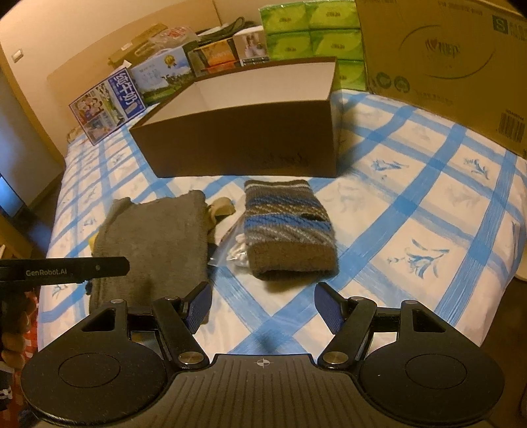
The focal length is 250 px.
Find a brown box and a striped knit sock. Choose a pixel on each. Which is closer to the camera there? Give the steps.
Brown box: at (269, 118), depth ≈ 28.5 cm
Striped knit sock: at (288, 229), depth ≈ 23.9 cm
Depths: 23.9 < 28.5
Answer: striped knit sock
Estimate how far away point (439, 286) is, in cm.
19.4
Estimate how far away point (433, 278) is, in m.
0.20
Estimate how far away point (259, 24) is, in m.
1.17
